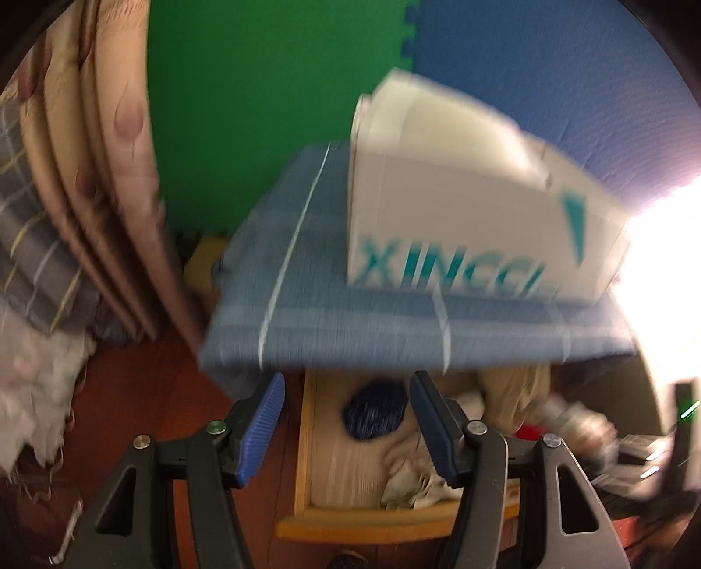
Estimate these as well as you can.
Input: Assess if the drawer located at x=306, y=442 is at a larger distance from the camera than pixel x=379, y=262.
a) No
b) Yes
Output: b
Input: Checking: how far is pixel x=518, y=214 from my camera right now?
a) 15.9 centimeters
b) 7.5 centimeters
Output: a
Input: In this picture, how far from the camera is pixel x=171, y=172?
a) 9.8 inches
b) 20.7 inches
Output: b
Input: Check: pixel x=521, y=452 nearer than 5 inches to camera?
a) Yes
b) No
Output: a
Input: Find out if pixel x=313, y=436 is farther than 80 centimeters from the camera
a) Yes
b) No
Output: b
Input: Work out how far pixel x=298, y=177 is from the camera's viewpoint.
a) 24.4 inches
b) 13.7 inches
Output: b
